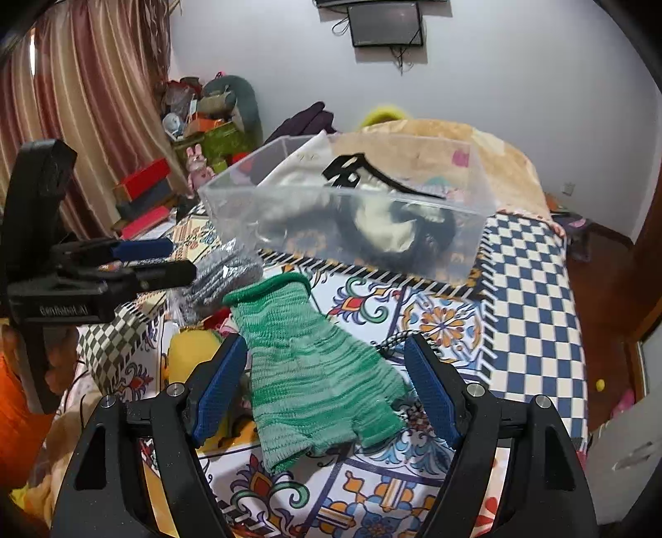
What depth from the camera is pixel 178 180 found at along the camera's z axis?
1.542 metres

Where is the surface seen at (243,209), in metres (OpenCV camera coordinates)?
(-0.072, -0.059, 0.220)

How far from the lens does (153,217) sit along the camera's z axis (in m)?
0.820

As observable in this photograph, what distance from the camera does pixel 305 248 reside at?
229mm

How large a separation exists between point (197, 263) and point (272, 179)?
0.389ft

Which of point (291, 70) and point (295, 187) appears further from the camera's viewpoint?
point (291, 70)

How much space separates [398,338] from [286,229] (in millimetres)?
129

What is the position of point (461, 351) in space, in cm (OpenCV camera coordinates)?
(9.1, 5.1, 14.7)

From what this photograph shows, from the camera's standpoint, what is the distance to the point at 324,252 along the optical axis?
22.3 cm

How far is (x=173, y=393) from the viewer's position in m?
0.068

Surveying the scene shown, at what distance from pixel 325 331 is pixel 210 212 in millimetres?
184

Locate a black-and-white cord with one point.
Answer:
[397,337]

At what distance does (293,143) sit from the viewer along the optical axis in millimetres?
316

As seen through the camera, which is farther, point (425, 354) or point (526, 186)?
point (526, 186)

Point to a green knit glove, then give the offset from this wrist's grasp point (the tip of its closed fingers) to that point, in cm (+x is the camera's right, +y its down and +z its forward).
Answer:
[314,368], offset (-0.5, 0.9, -1.0)

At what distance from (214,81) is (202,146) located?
59.8 cm

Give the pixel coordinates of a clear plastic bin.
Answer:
(441,247)

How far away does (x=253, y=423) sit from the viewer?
13.5 centimetres

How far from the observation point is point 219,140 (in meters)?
1.381

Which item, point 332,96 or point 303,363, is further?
point 332,96
